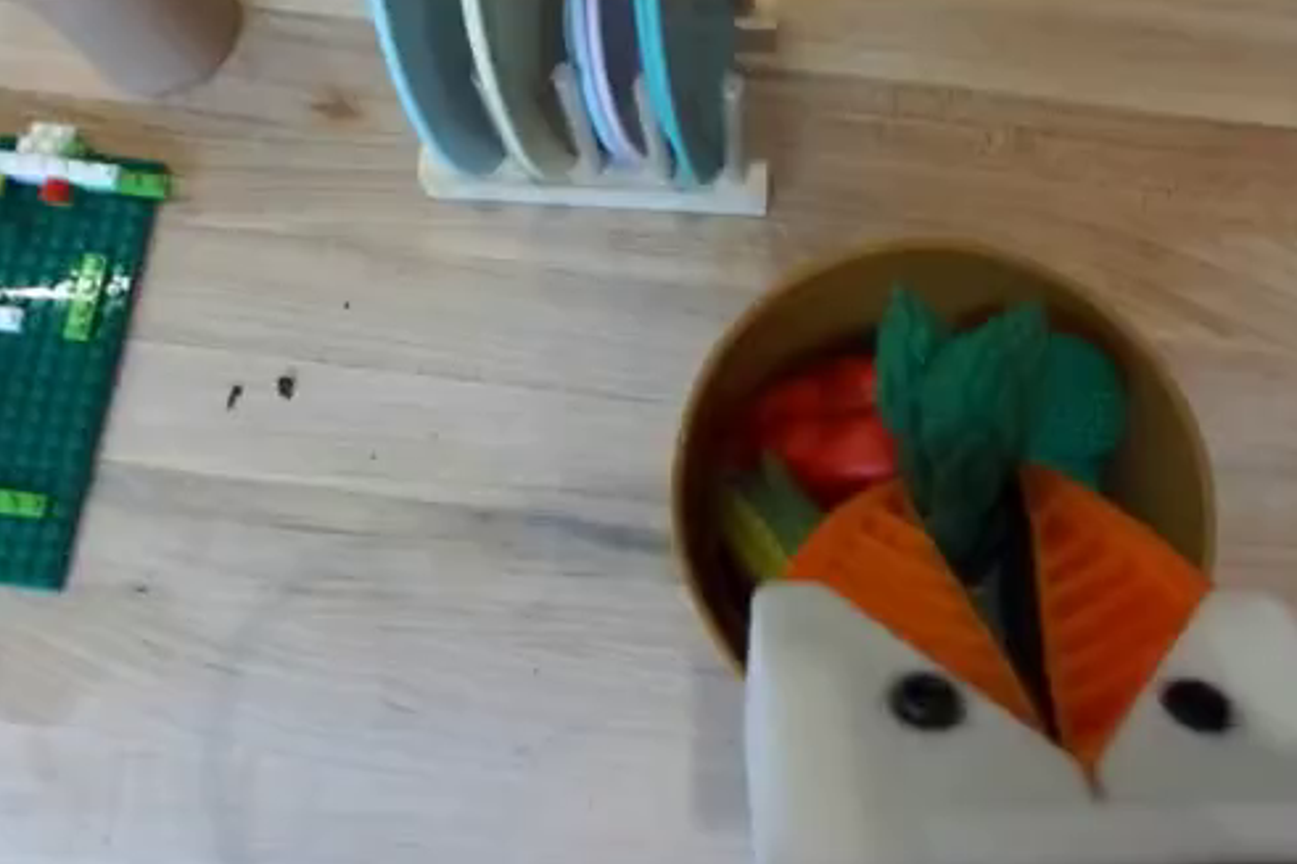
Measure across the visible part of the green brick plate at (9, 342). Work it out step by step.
Physical size ≈ 17.8 cm
Edges: (15, 584), (31, 127)
Size in the image = √((31 − 15)² + (584 − 127)²) = 457 px
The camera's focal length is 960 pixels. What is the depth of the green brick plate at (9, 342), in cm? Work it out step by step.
Depth = focal length × physical size ÷ size in the image = 960 × 17.8 ÷ 457 = 37.4 cm
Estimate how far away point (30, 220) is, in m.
0.37
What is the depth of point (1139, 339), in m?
0.26
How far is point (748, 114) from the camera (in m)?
0.38
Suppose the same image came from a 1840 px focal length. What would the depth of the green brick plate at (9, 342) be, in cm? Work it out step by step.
Depth = focal length × physical size ÷ size in the image = 1840 × 17.8 ÷ 457 = 71.7 cm
